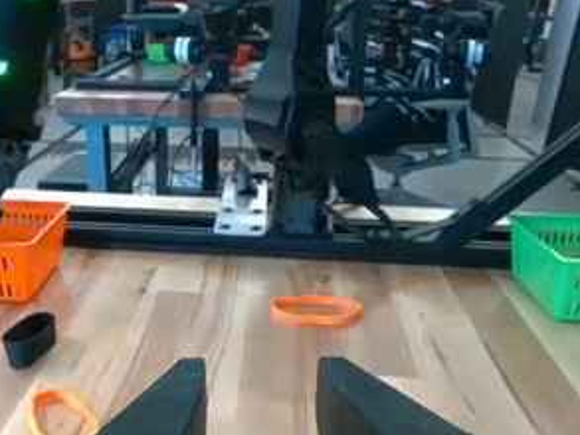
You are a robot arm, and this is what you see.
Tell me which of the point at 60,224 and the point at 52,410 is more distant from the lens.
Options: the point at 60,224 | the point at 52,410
the point at 60,224
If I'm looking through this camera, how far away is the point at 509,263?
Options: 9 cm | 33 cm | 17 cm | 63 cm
63 cm
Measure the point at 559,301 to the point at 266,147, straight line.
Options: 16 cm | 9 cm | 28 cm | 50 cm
28 cm
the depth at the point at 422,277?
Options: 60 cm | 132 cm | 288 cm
60 cm
